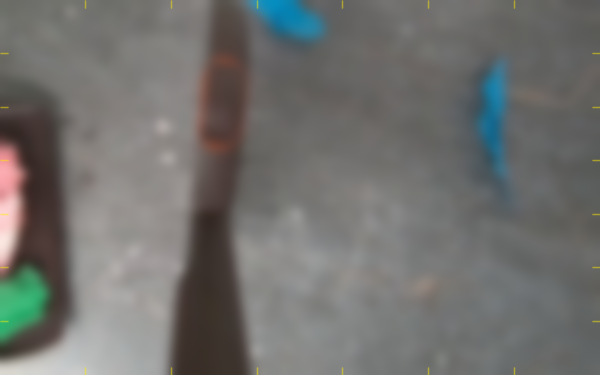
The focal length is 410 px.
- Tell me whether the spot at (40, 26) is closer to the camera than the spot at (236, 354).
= No.
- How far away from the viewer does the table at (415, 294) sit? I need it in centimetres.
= 35.9
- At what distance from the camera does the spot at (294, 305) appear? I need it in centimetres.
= 32.8
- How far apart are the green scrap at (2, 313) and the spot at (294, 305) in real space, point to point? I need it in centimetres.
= 21.5
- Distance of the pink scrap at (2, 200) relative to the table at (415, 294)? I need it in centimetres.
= 32.8
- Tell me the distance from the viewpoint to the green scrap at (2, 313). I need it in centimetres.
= 24.9
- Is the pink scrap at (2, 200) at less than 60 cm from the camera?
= Yes.
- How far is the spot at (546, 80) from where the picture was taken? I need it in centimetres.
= 41.0
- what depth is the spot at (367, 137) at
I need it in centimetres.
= 35.7
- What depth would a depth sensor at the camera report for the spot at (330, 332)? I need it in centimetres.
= 33.5
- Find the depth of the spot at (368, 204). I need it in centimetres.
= 35.3
